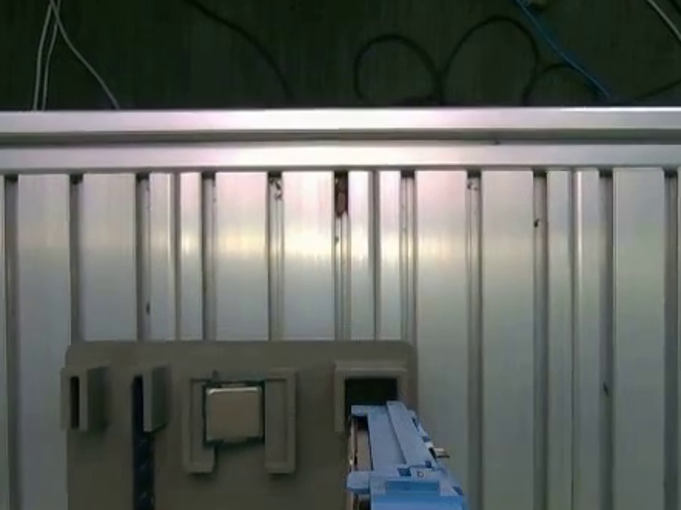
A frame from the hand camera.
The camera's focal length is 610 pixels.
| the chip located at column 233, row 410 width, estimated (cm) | 3 |
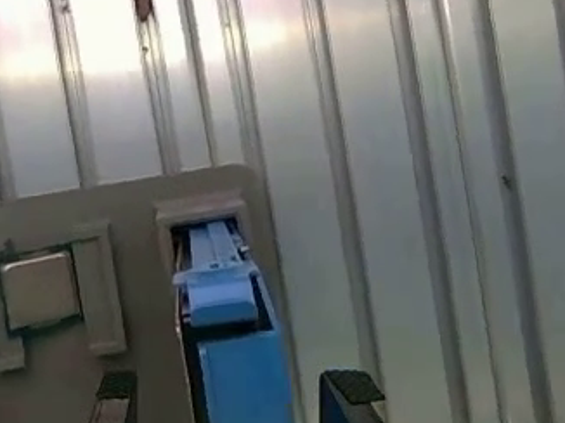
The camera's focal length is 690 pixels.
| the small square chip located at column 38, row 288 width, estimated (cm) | 3 |
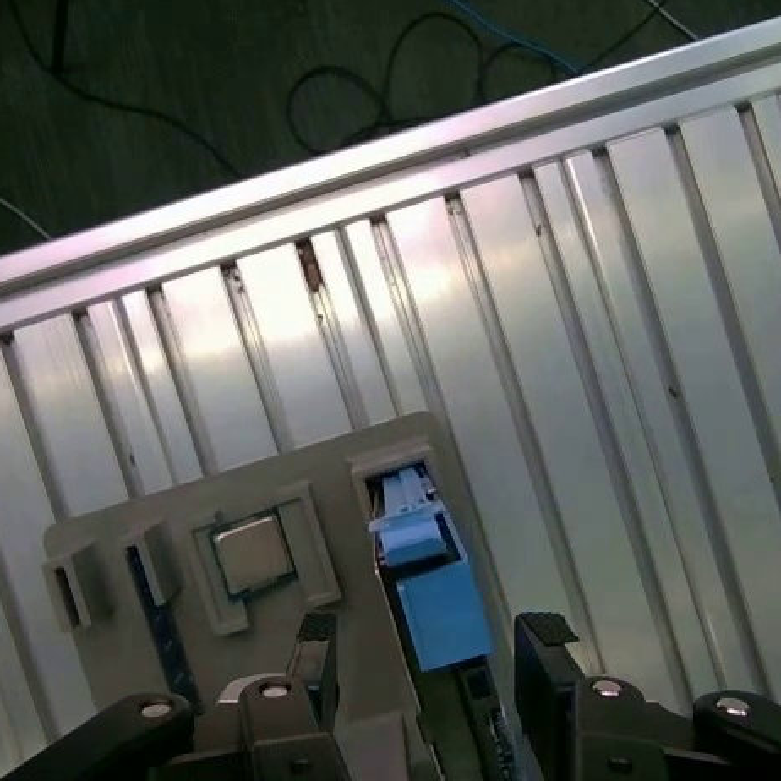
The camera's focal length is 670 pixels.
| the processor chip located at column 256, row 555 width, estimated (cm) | 3 |
